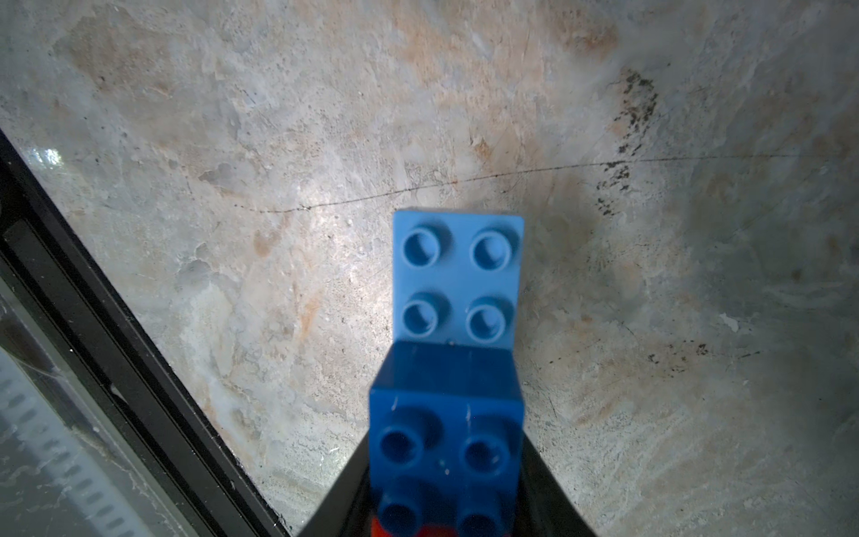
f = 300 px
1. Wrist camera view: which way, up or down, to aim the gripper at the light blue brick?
up
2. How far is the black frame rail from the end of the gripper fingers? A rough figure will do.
0.21 m
